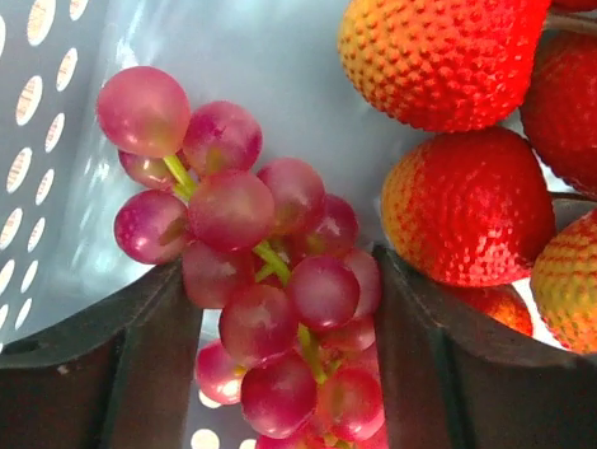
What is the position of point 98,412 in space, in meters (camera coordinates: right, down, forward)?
(-0.022, 0.021, 0.055)

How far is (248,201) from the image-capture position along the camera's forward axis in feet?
0.340

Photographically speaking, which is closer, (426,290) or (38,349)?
(38,349)

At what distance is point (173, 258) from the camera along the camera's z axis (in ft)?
0.386

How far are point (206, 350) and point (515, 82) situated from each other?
0.305 feet

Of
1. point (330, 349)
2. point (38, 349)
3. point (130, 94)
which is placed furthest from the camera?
point (330, 349)

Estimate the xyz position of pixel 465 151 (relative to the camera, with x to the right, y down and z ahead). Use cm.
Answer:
(3.5, -1.5, 10.5)

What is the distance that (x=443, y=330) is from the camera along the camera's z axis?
0.083 metres

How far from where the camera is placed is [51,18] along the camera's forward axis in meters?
0.078

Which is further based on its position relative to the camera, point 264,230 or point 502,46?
point 264,230

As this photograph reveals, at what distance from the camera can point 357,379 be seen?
0.118 meters

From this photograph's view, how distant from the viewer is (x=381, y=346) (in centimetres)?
10.0

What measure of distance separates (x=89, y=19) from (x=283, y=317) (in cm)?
7.3

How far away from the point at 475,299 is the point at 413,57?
0.054 metres

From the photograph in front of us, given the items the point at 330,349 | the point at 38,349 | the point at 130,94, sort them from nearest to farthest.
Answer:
the point at 38,349 < the point at 130,94 < the point at 330,349

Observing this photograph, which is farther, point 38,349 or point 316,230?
point 316,230

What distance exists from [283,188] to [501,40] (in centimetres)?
5.5

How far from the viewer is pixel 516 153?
10.4 centimetres

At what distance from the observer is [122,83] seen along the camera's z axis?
0.101 meters

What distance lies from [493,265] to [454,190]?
0.018 meters

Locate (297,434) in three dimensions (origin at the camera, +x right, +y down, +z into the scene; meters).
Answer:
(0.000, 0.050, 0.122)

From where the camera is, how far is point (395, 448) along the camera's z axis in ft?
0.290

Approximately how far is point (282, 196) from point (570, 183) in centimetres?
6.2
